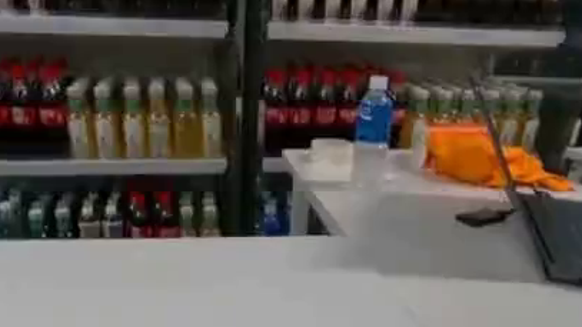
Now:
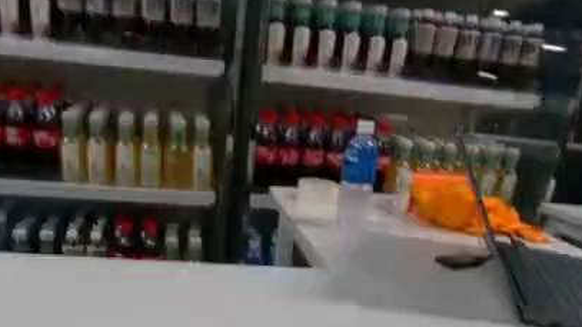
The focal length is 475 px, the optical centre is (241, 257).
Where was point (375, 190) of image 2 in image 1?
[391, 147]
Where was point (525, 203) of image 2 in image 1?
[549, 148]
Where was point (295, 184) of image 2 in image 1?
[308, 146]
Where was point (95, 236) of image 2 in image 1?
[109, 211]
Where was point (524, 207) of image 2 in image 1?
[547, 154]
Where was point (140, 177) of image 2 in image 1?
[150, 148]
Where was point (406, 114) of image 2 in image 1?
[421, 63]
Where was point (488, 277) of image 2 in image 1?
[511, 233]
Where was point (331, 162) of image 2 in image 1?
[344, 119]
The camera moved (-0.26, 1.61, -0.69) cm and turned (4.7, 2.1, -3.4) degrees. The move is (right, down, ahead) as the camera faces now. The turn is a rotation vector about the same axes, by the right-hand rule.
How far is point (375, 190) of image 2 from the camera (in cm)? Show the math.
In image 1: (391, 147)
Lens distortion: small
Corrected for the turn = (391, 147) rotated by (-4.7, -2.1, 3.4) degrees = (375, 197)
Disparity in y = 197 − 190 = 7 px, too small to triangulate
Depth ≈ 147.8 cm
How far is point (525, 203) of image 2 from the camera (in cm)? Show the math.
In image 1: (549, 148)
Lens distortion: small
Corrected for the turn = (549, 148) rotated by (-4.7, -2.1, 3.4) degrees = (525, 207)
Disparity in y = 207 − 203 = 4 px, too small to triangulate
Depth ≈ 150.5 cm
